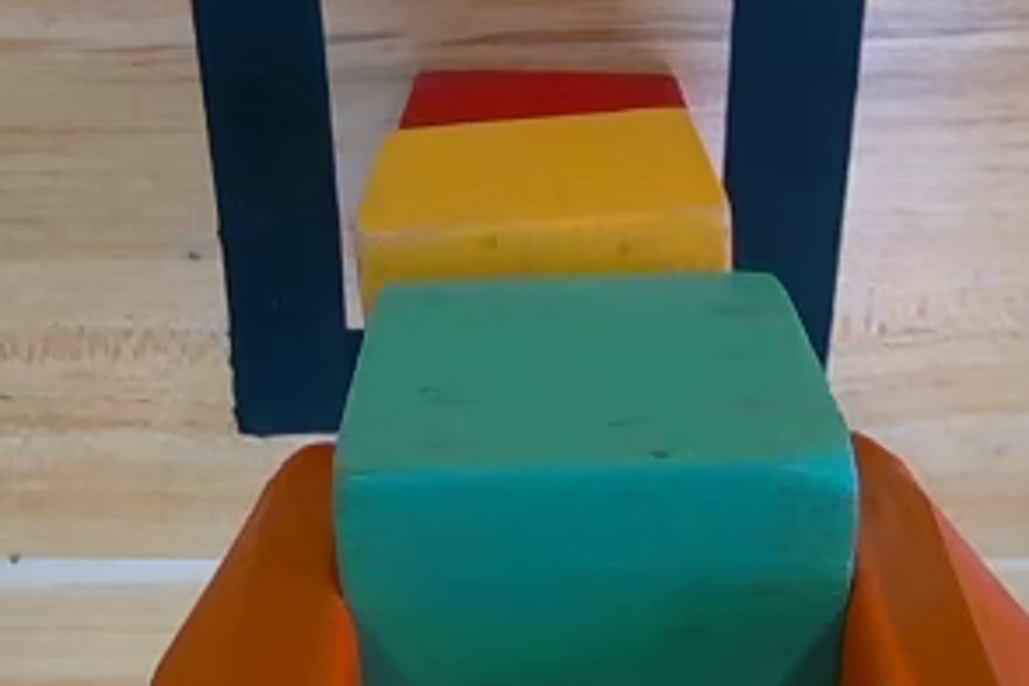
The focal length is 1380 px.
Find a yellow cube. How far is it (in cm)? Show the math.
Pixel: (586, 190)
Edges: (360, 225), (718, 182)
Size in the image = sqrt((718 - 360)**2 + (225 - 182)**2) = 361 px
Real size ~ 3.8 cm
Depth = focal length * real size / size in the image = 1380 * 3.8 / 361 = 14.5 cm
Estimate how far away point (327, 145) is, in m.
0.219
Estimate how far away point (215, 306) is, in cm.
23.3
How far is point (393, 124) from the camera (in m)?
0.217
